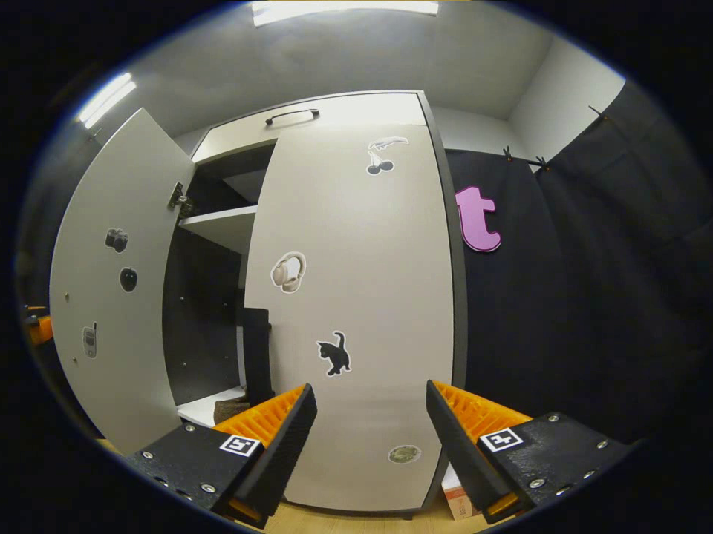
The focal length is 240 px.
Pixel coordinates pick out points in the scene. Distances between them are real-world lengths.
- Find the distance between point <456, 300> and point <512, 311>.
- 557 mm
- What's the depth to point <391, 335>?
- 255 mm
- distance from camera to point <209, 170>?
- 453 mm
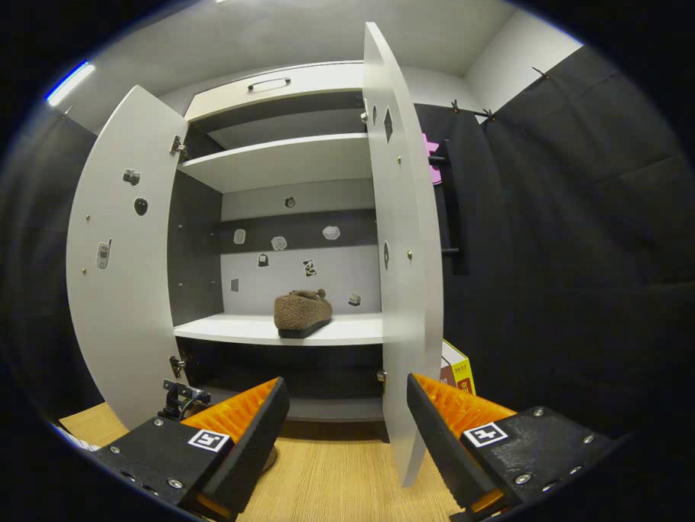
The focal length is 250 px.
- Find the distance between point <479, 343> and point <221, 286>.
- 984 mm
- What's the depth to point <335, 262>?
- 789 mm
- distance from camera to point <300, 223>?
- 794 mm
